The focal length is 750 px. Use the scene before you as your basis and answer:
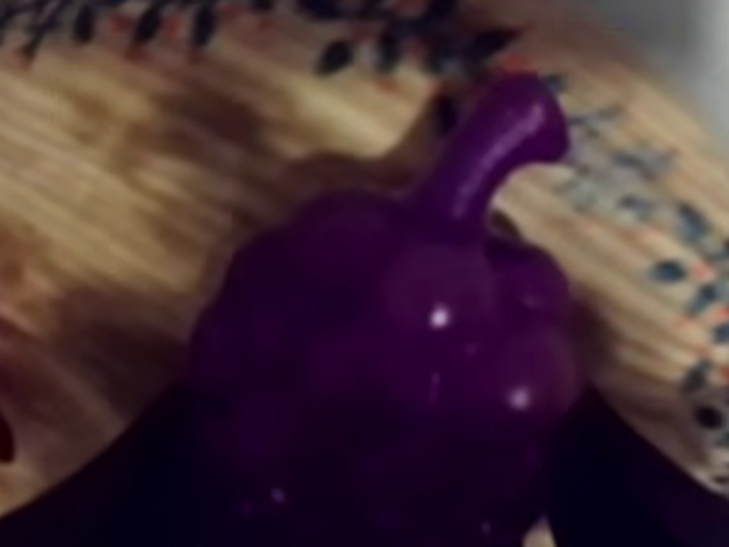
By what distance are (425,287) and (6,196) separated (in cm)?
9.2

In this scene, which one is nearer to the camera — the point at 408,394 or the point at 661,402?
the point at 408,394

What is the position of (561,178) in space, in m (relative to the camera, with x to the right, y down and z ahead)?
(0.035, -0.017, 0.129)

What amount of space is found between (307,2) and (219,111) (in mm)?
26

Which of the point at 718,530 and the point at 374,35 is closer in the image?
the point at 718,530

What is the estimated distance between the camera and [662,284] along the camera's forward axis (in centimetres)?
13.2

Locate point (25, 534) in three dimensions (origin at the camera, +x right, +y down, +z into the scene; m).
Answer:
(-0.039, 0.030, 0.075)

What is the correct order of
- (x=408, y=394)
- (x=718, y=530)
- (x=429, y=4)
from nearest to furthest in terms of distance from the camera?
(x=718, y=530), (x=408, y=394), (x=429, y=4)

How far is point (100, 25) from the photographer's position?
0.128 metres

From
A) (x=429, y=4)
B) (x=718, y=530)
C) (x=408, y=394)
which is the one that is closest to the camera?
(x=718, y=530)

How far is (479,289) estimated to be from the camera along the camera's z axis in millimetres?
102

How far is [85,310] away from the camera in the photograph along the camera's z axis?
0.478 feet

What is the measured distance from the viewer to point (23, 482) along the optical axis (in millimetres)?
157

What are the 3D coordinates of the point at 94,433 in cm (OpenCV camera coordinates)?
(-5.9, 3.5, 15.2)

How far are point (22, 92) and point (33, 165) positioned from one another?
15 mm

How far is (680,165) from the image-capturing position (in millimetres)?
126

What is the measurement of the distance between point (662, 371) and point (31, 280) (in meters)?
0.129

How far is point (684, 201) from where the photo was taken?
5.01 inches

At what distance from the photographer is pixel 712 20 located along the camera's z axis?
13.1cm

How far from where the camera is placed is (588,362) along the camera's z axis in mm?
137

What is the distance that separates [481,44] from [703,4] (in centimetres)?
5.0

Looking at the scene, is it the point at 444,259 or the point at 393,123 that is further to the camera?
the point at 393,123

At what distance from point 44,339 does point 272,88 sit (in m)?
0.072
